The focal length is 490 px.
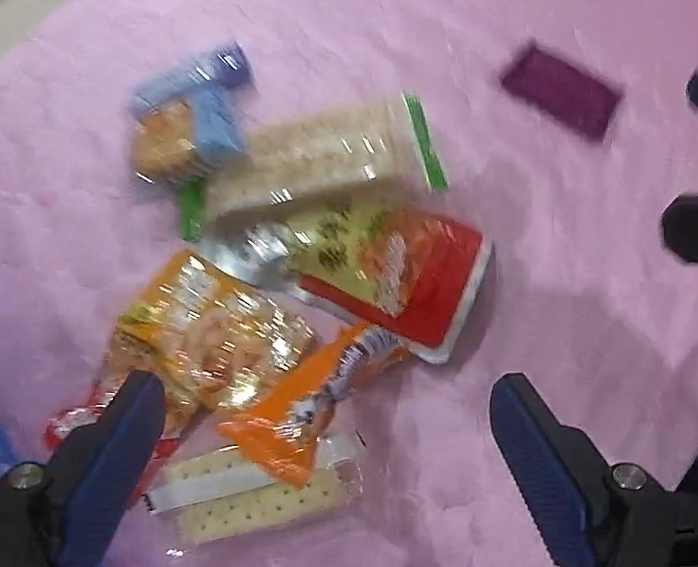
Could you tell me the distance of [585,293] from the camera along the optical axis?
0.24 metres

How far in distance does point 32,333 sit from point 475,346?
252 millimetres

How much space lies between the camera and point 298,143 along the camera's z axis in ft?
0.75

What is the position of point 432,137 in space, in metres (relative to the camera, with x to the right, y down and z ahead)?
(0.049, -0.084, 0.269)

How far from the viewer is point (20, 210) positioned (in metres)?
0.27

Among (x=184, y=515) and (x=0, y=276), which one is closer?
(x=184, y=515)

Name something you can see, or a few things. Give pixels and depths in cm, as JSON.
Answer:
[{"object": "cracker packs", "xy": [260, 494], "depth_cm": 19.9}, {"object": "orange bag", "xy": [318, 410], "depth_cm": 18.5}]

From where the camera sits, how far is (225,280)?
231 millimetres

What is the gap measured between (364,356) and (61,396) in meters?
0.17

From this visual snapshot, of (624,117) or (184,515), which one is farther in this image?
(624,117)

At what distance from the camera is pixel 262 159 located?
228 mm

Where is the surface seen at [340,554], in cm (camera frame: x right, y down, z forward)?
(-0.3, 13.1, 20.6)

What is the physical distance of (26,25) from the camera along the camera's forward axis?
890 millimetres

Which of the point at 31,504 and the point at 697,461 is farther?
the point at 697,461

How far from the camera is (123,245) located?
0.26m

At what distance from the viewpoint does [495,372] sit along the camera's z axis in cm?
23.0

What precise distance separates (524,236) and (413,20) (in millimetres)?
176

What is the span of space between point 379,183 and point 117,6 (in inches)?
11.14
